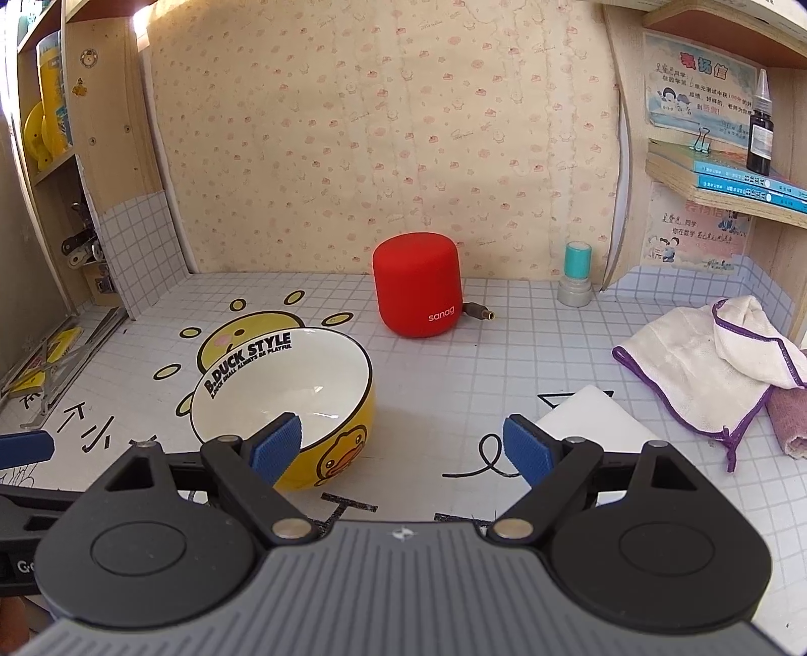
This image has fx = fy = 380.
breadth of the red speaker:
7.6 centimetres
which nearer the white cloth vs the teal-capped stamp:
The white cloth
